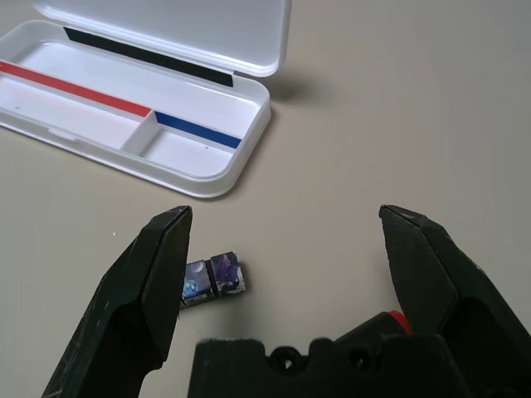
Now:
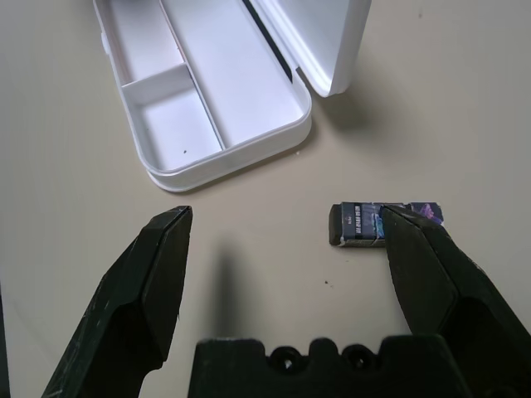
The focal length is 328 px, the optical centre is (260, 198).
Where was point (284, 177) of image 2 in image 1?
[96, 262]
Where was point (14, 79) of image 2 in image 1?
out of view
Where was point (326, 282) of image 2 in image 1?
hidden
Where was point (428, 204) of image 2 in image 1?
[225, 255]
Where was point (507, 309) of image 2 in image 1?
on the gripper
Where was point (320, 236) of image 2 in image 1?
hidden
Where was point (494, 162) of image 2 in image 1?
[279, 203]
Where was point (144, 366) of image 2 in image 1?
on the gripper
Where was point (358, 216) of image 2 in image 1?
hidden
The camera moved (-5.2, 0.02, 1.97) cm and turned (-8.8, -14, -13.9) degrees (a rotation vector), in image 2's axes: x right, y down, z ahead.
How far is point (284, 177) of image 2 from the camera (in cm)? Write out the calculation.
Match in image 1: (96, 262)
Lens distortion: small
Corrected for the turn = (96, 262) rotated by (8.8, 14, 13.9) degrees = (184, 180)
Parallax in x = 184 − 284 = -100 px
Pixels from centre = 184 − 260 = -76 px
Depth = (focal length × move right − pixels from centre × move ahead) ÷ parallax = (328 × (-5.2) − (-76) × 1.97) ÷ (-100) = (-1705.6 − (-149.72)) ÷ (-100) = -1555.88 ÷ (-100) = 15.6 cm
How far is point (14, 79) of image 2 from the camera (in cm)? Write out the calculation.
Match in image 1: out of view, so can't triangulate
Depth by eye ≈ 19.3 cm
